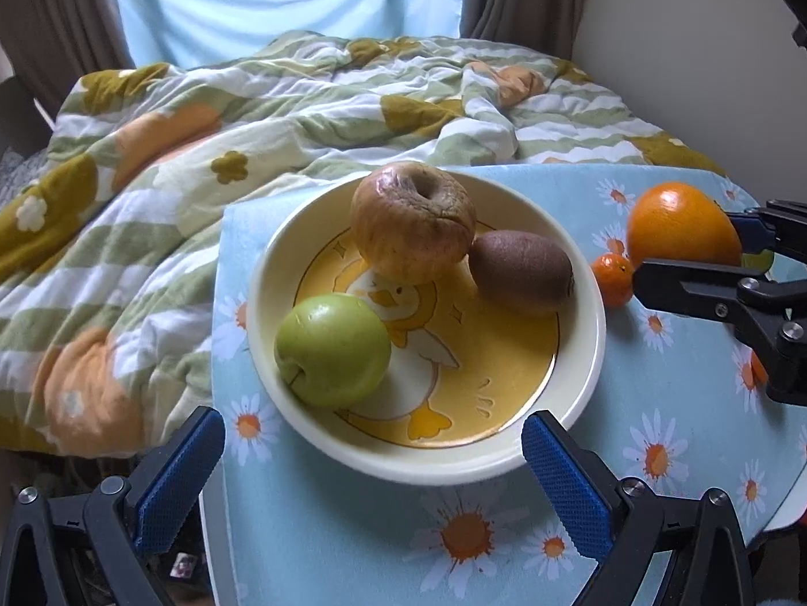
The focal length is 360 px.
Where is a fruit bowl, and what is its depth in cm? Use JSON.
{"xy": [471, 365], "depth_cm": 19.1}
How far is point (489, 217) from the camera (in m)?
0.23
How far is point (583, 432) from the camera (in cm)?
17.3
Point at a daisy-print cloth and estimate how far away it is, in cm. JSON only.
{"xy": [394, 594], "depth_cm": 13.5}
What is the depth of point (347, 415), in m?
0.18
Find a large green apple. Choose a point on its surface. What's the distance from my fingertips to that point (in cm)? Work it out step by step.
Where the fingertips would meet: at (374, 402), depth ≈ 13.1 cm
Large green apple: at (331, 342), depth ≈ 15.1 cm
Ahead = object depth - fingertip depth = 15.1 - 13.1 = 2.0 cm
Right of the fingertips ≈ -1.9 cm
Down from the fingertips ≈ -2.0 cm
Distance = sqrt(ahead^2 + right^2 + down^2) = sqrt(2.0^2 + (-1.9)^2 + (-2.0)^2) = 3.4 cm
